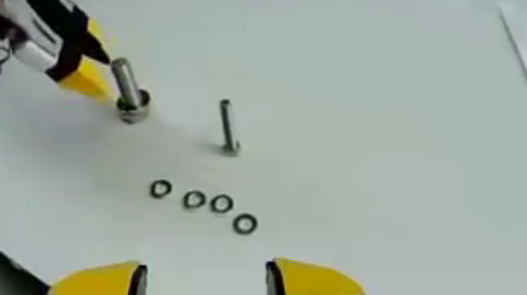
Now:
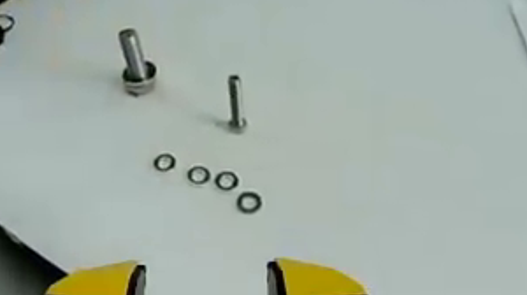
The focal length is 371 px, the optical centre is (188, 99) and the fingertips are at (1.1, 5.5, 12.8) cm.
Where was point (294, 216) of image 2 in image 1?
[289, 234]
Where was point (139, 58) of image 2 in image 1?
[132, 86]
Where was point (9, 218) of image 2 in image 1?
[11, 247]
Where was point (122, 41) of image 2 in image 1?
[114, 70]
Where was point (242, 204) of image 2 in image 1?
[238, 226]
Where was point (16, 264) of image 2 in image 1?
[20, 290]
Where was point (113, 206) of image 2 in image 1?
[111, 232]
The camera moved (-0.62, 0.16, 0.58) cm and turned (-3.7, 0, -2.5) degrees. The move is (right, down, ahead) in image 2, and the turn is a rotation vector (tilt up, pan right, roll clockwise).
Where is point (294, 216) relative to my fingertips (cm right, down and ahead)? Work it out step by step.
Same point in image 1: (289, 234)
Lens distortion: too large to triangulate
Depth by eye ≈ 26.3 cm
Right of the camera ≈ 8.0 cm
Down from the camera ≈ 8.9 cm
Offset = (right, down, depth) - fingertips = (8.0, 8.9, 26.3) - (1.1, 5.5, 12.8) = (6.9, 3.4, 13.5) cm
Is that point where the fingertips would close? no
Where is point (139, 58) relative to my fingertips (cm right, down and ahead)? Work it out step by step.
Same point in image 1: (132, 86)
Lens distortion: small
Without the rotation = (132, 86) rotated by (3.7, 0, 2.5) degrees = (133, 59)
Parallax in x = 133 - 139 = -6 px, too small to triangulate
Depth by eye ≈ 36.2 cm
Right of the camera = (x - centre x) × depth / focal length = (139 - 188) × 36.2 / 371 = -4.8 cm
Down from the camera = (y - centre y) × depth / focal length = (58 - 99) × 36.2 / 371 = -4.0 cm
Offset = (right, down, depth) - fingertips = (-4.8, -4.0, 36.2) - (1.1, 5.5, 12.8) = (-5.9, -9.5, 23.4) cm
Is that point where the fingertips would close? no
